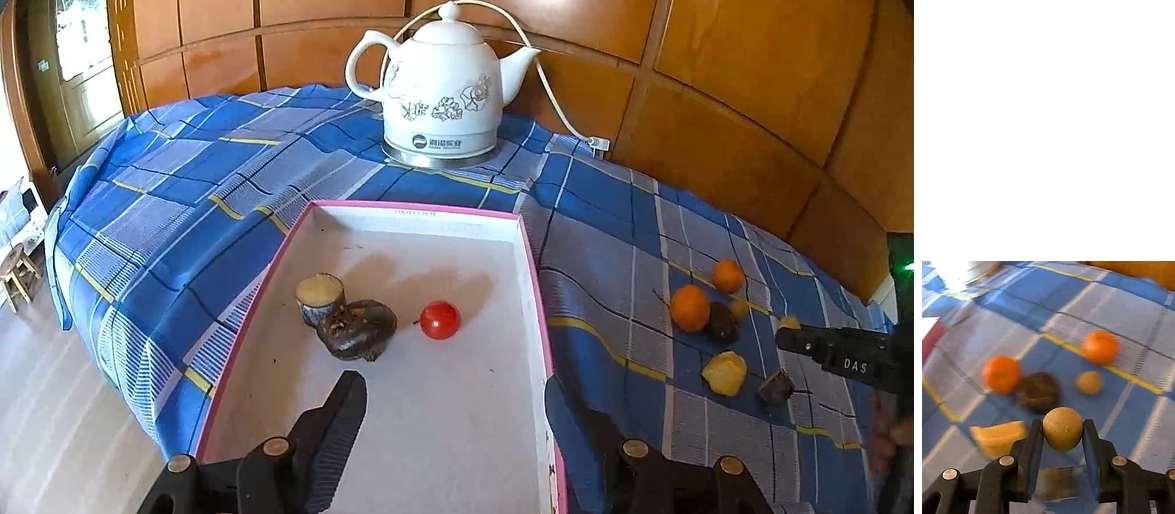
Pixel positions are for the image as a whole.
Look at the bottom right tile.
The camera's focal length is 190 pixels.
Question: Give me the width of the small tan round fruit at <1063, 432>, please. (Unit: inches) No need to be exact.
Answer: 1 inch.

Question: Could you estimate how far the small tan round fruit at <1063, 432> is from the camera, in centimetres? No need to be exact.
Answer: 11 centimetres.

